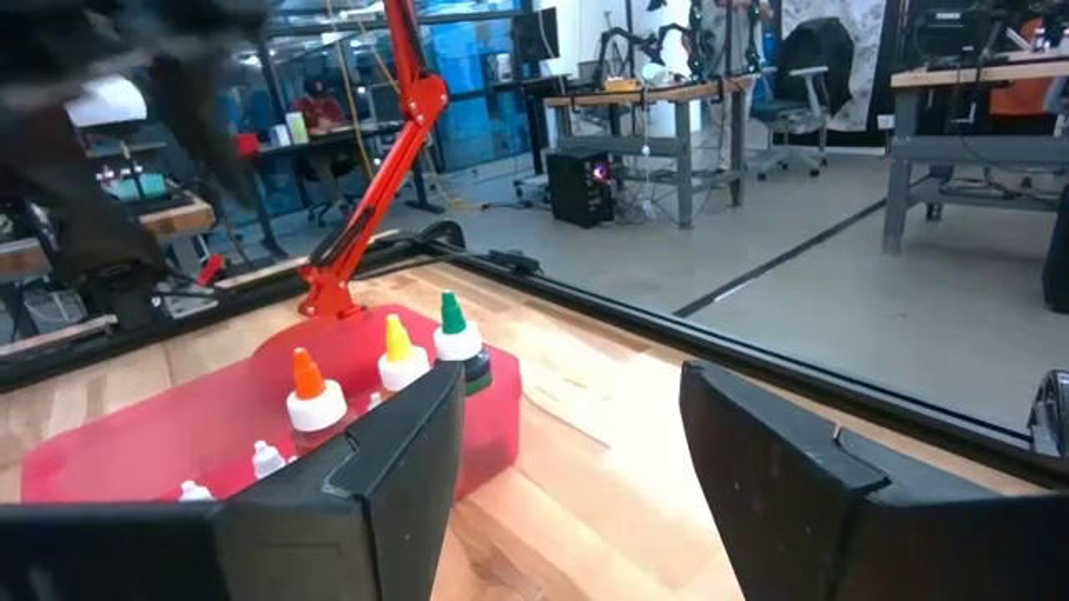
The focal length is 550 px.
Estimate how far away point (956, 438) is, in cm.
32.3
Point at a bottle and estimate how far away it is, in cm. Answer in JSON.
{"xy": [458, 339], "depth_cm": 31.8}
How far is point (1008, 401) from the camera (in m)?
1.512
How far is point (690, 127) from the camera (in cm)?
311.7
